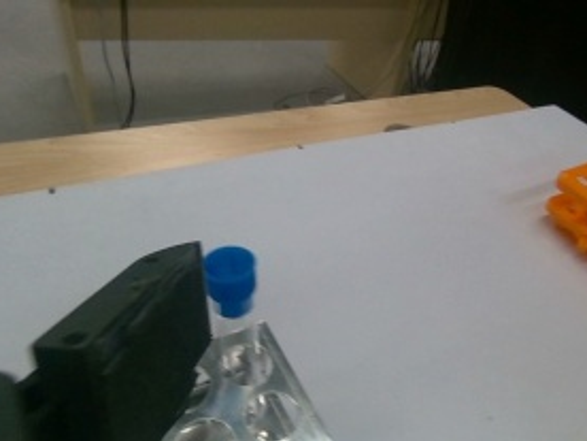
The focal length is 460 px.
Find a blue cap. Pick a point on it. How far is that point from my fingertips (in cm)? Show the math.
Where the fingertips would meet: at (402, 286), depth ≈ 11.4 cm
Blue cap: at (230, 278), depth ≈ 13.6 cm
Ahead = object depth − fingertip depth = 13.6 − 11.4 = 2.2 cm
Right of the fingertips ≈ -4.9 cm
Down from the fingertips ≈ -0.1 cm
Total distance = √(ahead² + right² + down²) = √(2.2² + (-4.9)² + (-0.1)²) = 5.4 cm
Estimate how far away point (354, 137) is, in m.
0.500
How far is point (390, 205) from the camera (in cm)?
39.1
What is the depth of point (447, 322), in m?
0.307
